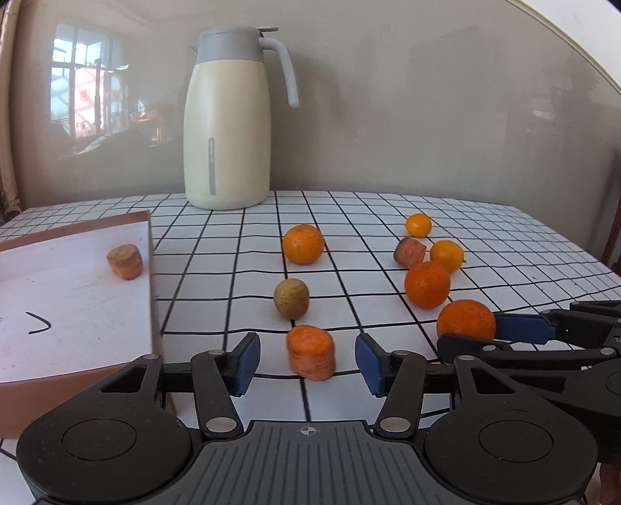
Q: From the camera's point of view, how much farther is the counter at (487, 216) than the small round brownish fruit at (291, 299)?
Options: 49.8 cm | 29.2 cm
A: 29.2 cm
Q: Along the viewing direction, how far away is the white floor at (71, 311)?
Options: 18.1 cm | 36.7 cm
A: 18.1 cm
Q: If I'm looking through this camera, how far away is the cut orange carrot chunk at (312, 352)?
Options: 14.9 cm | 26.7 cm | 8.3 cm | 4.7 cm
A: 14.9 cm
Q: Need depth of the spot at (530, 339) from the camera.
Options: 14.4 cm | 3.3 cm | 6.9 cm | 29.7 cm
A: 14.4 cm
Q: I want to know how far the spot at (523, 232) is from the camera.
Options: 43.3 cm | 91.2 cm | 404.1 cm | 192.0 cm
A: 43.3 cm
Q: Give me the range from the camera to the spot at (97, 135).
Options: 43.9 cm | 84.9 cm
A: 43.9 cm
Q: What is the distance between the camera and the spot at (401, 313)?
Options: 44.4 cm | 31.4 cm | 15.8 cm | 22.3 cm
A: 22.3 cm
Q: Measure the cut orange carrot chunk at (312, 352) to the small round brownish fruit at (291, 299), straight line.
Options: 5.6 cm | 20.0 cm | 10.6 cm
A: 5.6 cm
